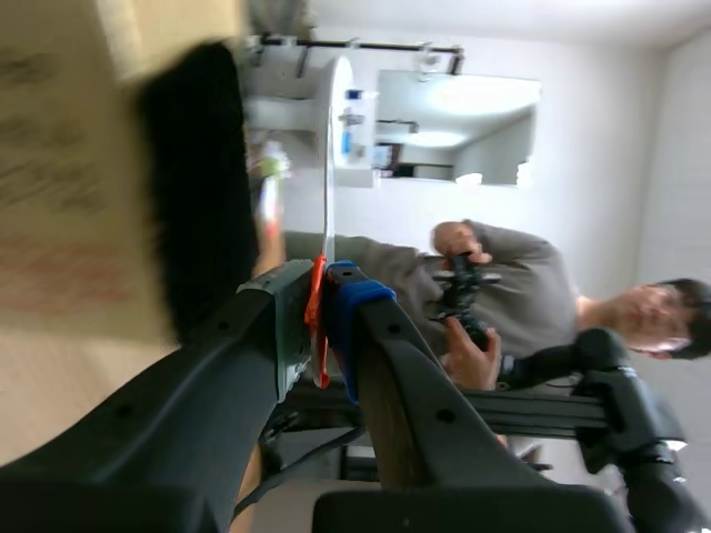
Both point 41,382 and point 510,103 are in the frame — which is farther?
point 510,103

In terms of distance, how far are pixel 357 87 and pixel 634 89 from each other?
1425 millimetres

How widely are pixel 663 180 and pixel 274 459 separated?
226.4cm

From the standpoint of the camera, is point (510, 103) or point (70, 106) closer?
point (70, 106)

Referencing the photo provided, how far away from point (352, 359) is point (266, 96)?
2.279 m

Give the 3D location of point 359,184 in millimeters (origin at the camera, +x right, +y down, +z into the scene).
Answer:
(-14, -388, 2144)

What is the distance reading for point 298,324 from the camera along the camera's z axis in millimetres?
105

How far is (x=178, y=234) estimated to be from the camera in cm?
12.2

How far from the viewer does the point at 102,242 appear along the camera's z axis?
0.125 metres

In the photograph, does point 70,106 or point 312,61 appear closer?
point 70,106

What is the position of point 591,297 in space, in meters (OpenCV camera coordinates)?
(1.260, 0.183, 2.369)

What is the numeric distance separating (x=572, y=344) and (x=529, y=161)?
162.6 centimetres

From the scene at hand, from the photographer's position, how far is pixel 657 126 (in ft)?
7.190

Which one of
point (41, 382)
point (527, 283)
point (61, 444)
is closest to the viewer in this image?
point (61, 444)

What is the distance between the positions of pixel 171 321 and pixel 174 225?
39mm

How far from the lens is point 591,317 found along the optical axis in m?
1.004

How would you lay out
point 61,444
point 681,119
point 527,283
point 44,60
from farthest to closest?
point 681,119
point 527,283
point 44,60
point 61,444

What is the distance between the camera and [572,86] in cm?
220.7

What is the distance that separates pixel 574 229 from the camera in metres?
2.322

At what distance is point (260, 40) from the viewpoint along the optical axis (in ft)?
5.361

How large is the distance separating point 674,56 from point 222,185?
8.880ft

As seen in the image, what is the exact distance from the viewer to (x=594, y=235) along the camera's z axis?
2.317m

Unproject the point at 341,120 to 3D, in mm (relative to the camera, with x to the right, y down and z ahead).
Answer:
(-105, -732, 2217)
